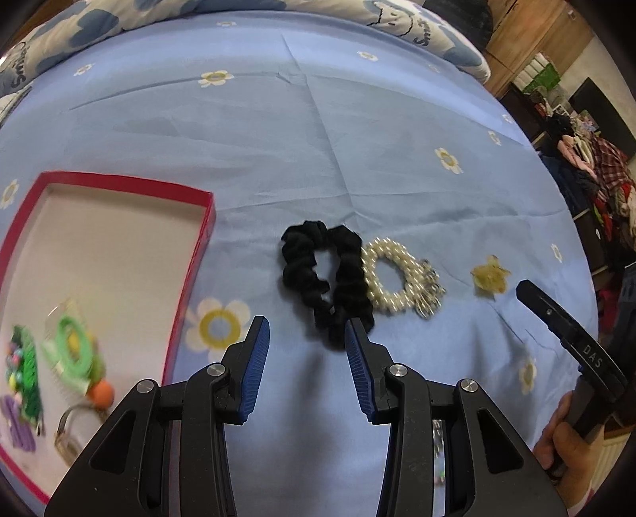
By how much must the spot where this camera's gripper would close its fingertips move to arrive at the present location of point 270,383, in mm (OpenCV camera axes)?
(-22, 40, 6)

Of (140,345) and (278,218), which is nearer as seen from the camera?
(140,345)

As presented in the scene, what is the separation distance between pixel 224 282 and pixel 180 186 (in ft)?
0.24

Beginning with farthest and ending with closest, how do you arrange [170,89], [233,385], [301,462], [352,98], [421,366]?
[352,98] > [170,89] > [421,366] > [301,462] > [233,385]

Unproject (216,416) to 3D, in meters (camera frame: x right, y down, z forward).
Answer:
(-0.027, 0.046, 0.058)

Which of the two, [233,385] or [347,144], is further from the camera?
[347,144]

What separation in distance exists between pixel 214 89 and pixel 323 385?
32.3 cm

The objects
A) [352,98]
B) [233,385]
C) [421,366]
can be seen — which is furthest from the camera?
[352,98]

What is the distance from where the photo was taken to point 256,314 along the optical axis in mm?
152

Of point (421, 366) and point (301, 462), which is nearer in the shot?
point (301, 462)

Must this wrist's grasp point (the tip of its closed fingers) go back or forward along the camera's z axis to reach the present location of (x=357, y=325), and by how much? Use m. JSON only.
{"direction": "back", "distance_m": 0.019}

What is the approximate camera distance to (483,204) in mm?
266

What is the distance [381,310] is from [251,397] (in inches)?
4.88

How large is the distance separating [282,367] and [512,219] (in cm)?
38.4

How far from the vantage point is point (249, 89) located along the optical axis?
23.7 centimetres

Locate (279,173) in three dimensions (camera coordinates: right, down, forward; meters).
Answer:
(-0.023, -0.074, 0.198)

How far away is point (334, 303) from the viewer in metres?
0.15

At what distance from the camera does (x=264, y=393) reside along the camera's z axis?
0.13 m

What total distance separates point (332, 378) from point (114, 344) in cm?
14.8

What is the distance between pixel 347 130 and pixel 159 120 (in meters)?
0.21

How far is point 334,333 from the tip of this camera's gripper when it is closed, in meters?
0.03

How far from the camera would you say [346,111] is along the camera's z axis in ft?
0.84

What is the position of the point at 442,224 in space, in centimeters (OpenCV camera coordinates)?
(14.1, -3.8, 22.6)

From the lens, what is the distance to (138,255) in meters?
0.15

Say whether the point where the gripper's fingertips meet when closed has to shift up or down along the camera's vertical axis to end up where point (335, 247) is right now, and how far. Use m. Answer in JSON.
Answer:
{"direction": "up", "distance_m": 0.045}

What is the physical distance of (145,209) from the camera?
0.16m

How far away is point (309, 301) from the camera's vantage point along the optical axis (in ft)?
0.48
